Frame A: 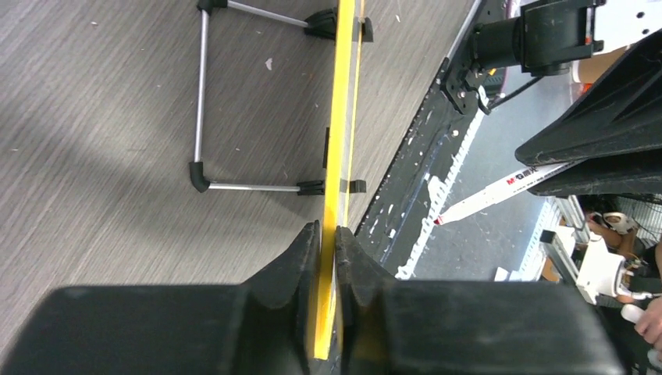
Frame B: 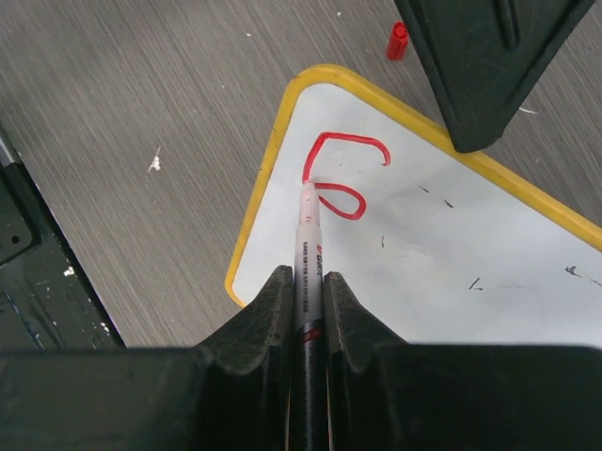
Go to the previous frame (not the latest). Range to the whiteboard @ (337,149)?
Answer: 13.7 cm
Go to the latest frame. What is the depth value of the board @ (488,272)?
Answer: 16.8 cm
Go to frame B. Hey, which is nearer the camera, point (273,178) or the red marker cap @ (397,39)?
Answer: point (273,178)
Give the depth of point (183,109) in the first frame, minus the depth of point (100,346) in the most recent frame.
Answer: -8.0 cm
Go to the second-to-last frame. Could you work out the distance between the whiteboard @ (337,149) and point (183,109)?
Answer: 18.2 cm
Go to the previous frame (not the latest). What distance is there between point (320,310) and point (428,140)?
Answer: 37.0 cm
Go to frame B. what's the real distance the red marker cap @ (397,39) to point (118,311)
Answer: 30.6 cm
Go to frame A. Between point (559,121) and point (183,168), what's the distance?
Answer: 25.6 cm
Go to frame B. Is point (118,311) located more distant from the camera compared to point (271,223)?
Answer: yes
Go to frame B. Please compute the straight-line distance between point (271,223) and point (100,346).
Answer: 22.7 cm
